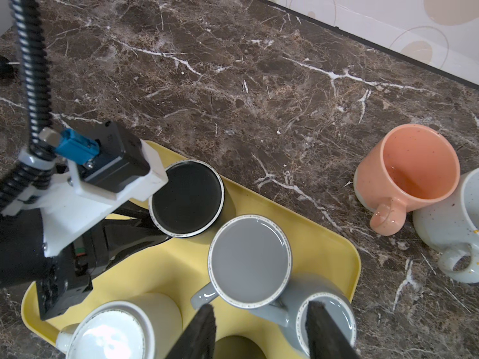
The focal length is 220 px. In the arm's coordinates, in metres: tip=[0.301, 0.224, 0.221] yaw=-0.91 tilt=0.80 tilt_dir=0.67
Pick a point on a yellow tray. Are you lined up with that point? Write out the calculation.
Yellow tray: pixel (168, 270)
Spot straight below the gripper: (260, 293)
Offset right in the image: about -0.126 m
Offset up in the image: about 0.018 m
Image right, in the arm's axes = (cos(yaw), sin(yaw)) = (cos(-0.91), sin(-0.91)) = (0.614, -0.790)
Image up, in the arm's axes = (-sin(yaw), cos(yaw)) = (0.790, 0.614)
Move = offset right * image right + offset up * image up = -0.126 * (0.614, -0.790) + 0.018 * (0.790, 0.614) = (-0.063, 0.111) m
New position = tip + move = (0.301, 0.224) + (-0.063, 0.111) = (0.238, 0.335) m
Distance to move = sqrt((-0.063)^2 + 0.111^2) = 0.128 m
Lined up (within 0.02 m)? 0.128 >= 0.02, so no
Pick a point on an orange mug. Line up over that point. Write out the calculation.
Orange mug: pixel (406, 176)
Spot straight below the gripper: (260, 293)
Offset right in the image: about 0.214 m
Offset up in the image: about 0.139 m
Image right, in the arm's axes = (cos(yaw), sin(yaw)) = (cos(-0.91), sin(-0.91)) = (0.614, -0.790)
Image up, in the arm's axes = (-sin(yaw), cos(yaw)) = (0.790, 0.614)
Move = offset right * image right + offset up * image up = 0.214 * (0.614, -0.790) + 0.139 * (0.790, 0.614) = (0.241, -0.084) m
New position = tip + move = (0.301, 0.224) + (0.241, -0.084) = (0.542, 0.140) m
Distance to move = sqrt(0.241^2 + (-0.084)^2) = 0.255 m
Lined up before moving (within 0.02 m)? 0.255 >= 0.02, so no
